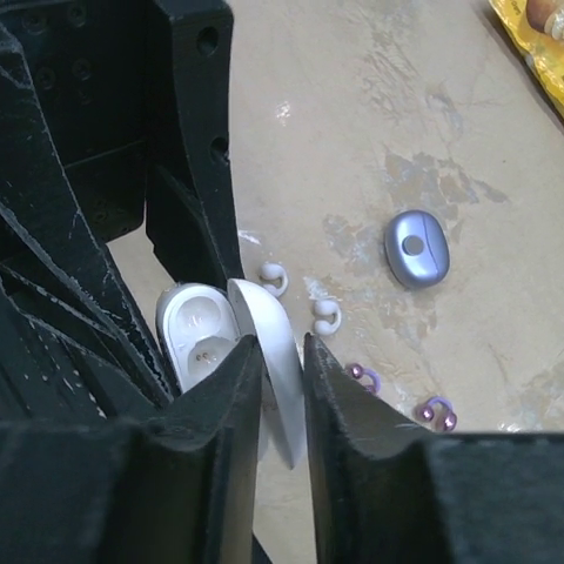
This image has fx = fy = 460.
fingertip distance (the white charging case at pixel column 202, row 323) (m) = 0.03
